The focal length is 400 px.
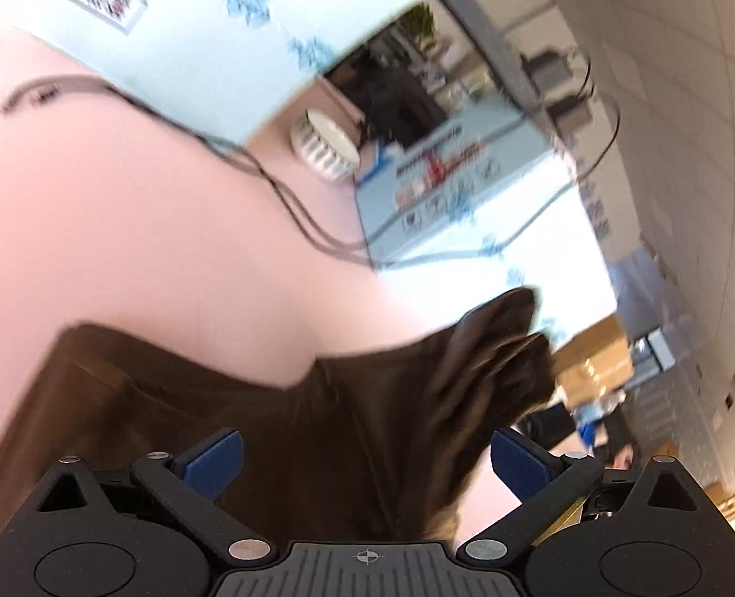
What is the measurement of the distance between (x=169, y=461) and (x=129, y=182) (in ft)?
0.813

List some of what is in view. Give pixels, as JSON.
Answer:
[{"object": "garment", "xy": [314, 426]}]

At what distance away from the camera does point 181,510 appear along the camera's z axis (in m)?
0.065

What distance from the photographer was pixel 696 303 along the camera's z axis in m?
3.834

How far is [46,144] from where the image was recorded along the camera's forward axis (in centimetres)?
20.1

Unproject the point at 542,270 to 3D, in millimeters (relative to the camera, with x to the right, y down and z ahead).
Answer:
(259, -45, 561)

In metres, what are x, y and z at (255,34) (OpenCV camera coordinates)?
(-0.096, -0.232, 0.288)

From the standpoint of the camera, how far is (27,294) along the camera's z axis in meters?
0.157

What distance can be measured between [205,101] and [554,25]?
14.050 ft

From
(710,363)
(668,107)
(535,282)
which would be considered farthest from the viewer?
(710,363)

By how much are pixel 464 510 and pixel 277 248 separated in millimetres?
338

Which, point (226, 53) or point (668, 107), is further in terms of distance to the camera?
point (668, 107)

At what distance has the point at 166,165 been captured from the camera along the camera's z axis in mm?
299

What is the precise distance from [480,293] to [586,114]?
1.031 feet

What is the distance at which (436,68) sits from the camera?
3.311 metres

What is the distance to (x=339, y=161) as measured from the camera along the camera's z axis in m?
0.515

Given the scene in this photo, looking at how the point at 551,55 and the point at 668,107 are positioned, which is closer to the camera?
the point at 551,55

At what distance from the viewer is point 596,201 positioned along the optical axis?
4.456m
